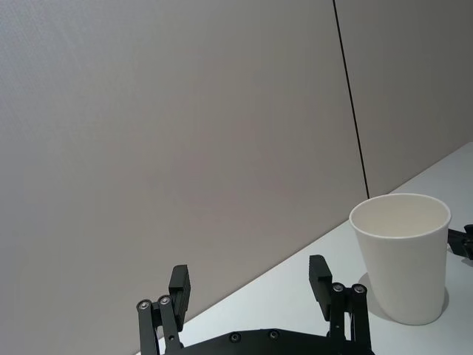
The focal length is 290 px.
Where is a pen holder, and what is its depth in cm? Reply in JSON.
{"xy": [403, 255], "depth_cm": 24.2}
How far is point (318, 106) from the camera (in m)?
0.440
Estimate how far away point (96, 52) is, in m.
0.293
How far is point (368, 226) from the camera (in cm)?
30.8
